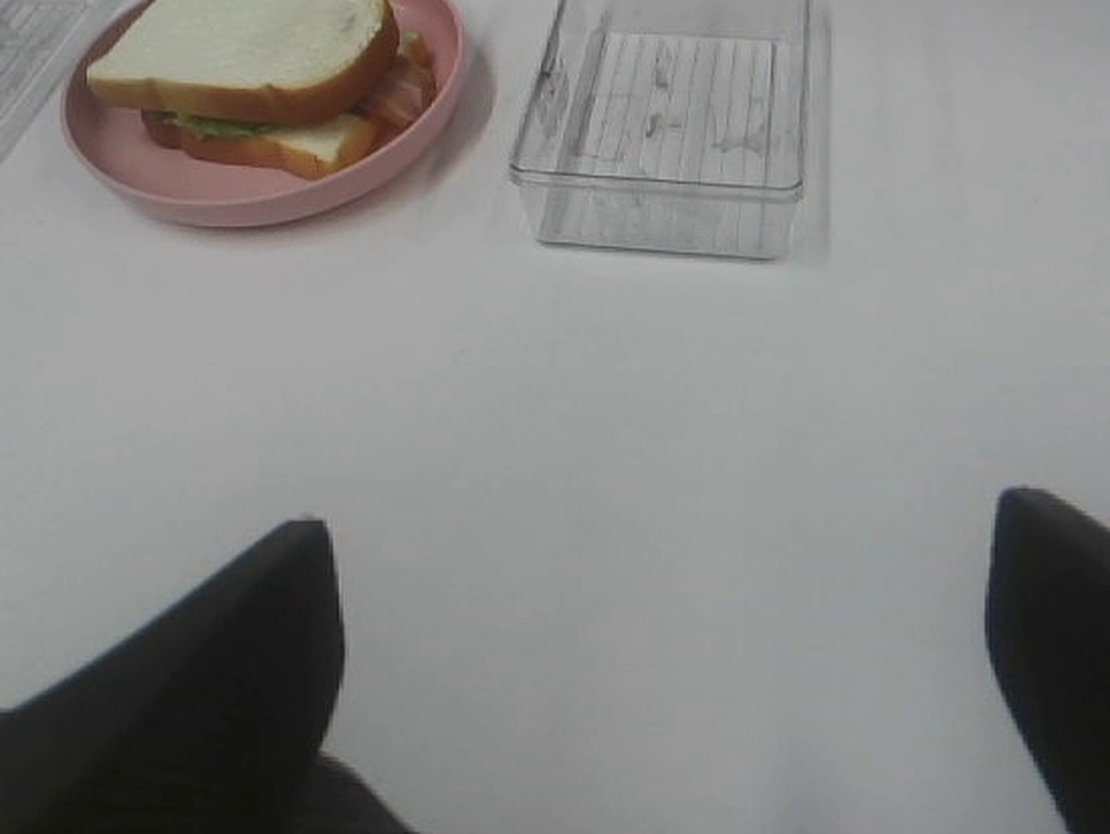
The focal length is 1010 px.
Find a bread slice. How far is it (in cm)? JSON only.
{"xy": [275, 45], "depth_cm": 49.6}
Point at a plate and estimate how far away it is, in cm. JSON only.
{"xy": [182, 188], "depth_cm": 50.6}
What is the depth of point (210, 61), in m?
0.491
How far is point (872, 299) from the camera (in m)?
0.458
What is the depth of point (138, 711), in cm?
7.8
